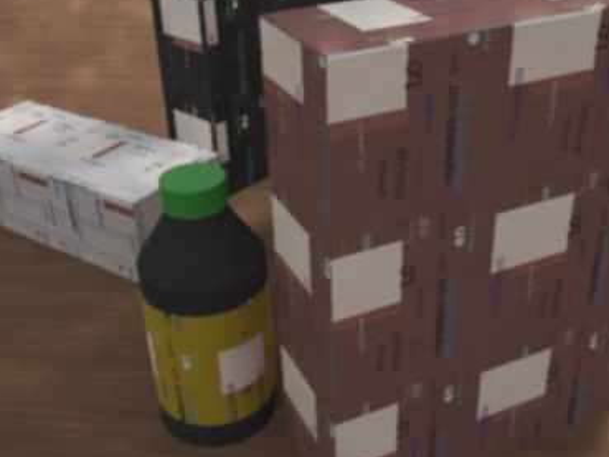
(1) Is it the case that the bottle at column 207, row 312 is closer to the camera than point column 388, row 223?
Solution: No
(2) Now find how far point column 362, row 297 is from the bottle at column 207, row 312. Use a full sentence.
Solution: As the crow flies, the bottle at column 207, row 312 to point column 362, row 297 is 8.5 centimeters.
(3) Checking: how far is the box at column 65, row 180 from my camera right now? Use a full sentence.
Solution: The box at column 65, row 180 has a depth from the camera of 50.6 centimeters.
(4) Next, the distance between the box at column 65, row 180 and point column 251, row 25. Use a full sentence.
Solution: The straight-line distance between the box at column 65, row 180 and point column 251, row 25 is 17.8 centimeters.
(5) which one is more distant point column 170, row 381 or point column 332, row 27
Use a full sentence.
Solution: Of point column 170, row 381 and point column 332, row 27, the more distant from the viewpoint is point column 170, row 381.
